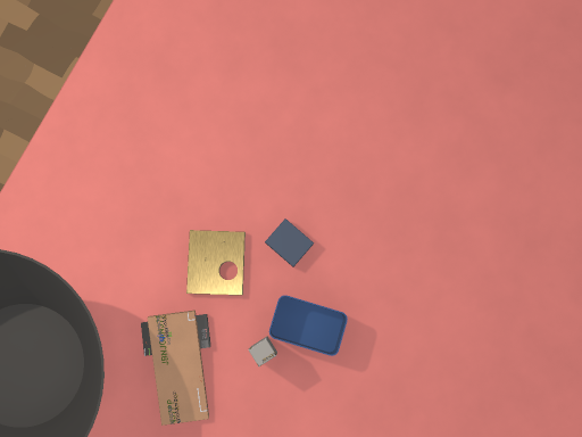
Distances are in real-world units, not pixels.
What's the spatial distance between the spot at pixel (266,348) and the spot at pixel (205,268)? 5.2 inches
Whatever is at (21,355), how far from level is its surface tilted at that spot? 0 degrees
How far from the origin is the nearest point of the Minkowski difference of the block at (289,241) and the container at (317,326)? 1.4 inches
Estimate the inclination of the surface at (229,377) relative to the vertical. 90 degrees
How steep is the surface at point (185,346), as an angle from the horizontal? 8 degrees
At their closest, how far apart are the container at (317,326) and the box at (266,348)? 0.2 inches
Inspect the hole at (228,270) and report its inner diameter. 0.9 inches
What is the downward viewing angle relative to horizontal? 83 degrees
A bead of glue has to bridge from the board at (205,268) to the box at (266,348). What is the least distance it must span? 2.2 inches
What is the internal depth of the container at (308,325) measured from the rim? 1.7 inches
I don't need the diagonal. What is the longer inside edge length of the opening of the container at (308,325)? 3.2 inches
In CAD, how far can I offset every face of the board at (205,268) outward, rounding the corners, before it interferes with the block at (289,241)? 1.0 inches
